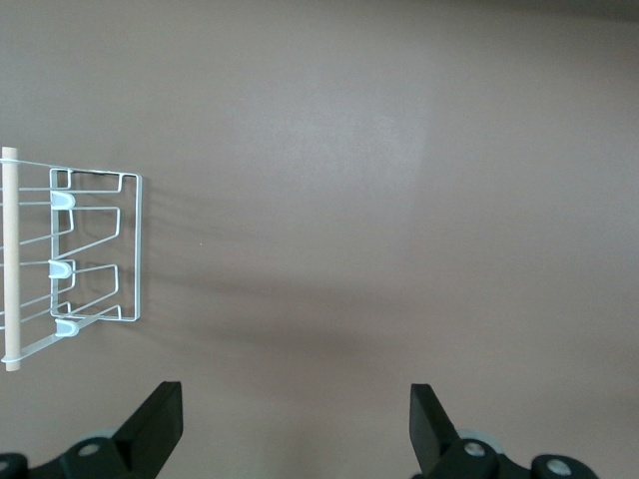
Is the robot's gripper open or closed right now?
The gripper is open, with its two fingers spread wide apart.

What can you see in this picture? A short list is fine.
A white wire rack, two black gripper fingers, a plain surface

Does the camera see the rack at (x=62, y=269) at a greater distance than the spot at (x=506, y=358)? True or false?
False

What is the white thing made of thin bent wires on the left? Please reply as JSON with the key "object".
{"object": "wire rack"}

